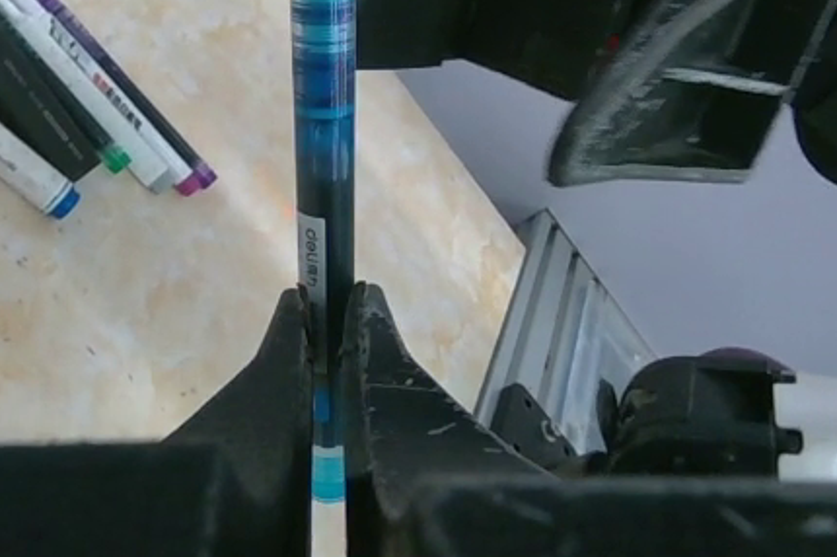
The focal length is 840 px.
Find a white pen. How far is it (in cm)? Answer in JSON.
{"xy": [34, 26], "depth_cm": 35.4}
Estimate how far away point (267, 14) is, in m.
0.522
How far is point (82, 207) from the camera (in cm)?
34.1
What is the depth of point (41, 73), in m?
0.345
